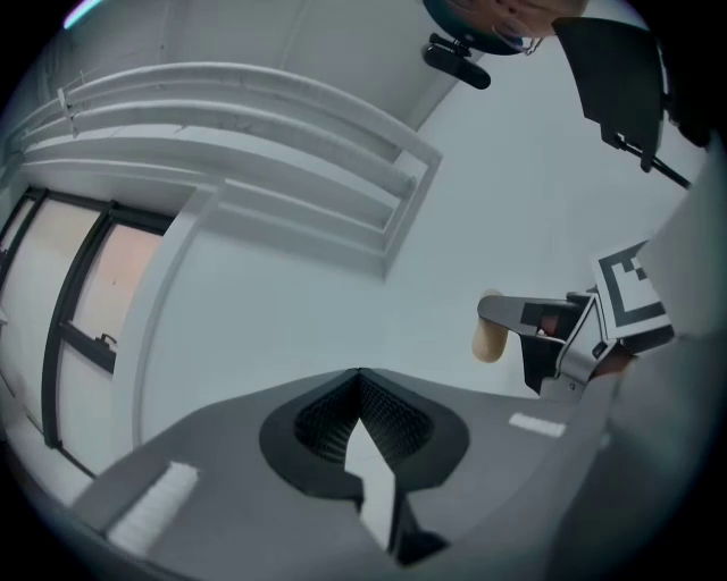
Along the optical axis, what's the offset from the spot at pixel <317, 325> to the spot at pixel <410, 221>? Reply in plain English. Along the optical axis, the spot at pixel <410, 221> is offset behind the spot at pixel <317, 325> by 0.158 metres.
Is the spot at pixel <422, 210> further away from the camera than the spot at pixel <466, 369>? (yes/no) yes
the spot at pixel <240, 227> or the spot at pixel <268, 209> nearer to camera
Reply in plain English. From the camera's viewpoint, the closer of the spot at pixel <240, 227> and the spot at pixel <268, 209> is the spot at pixel <240, 227>.
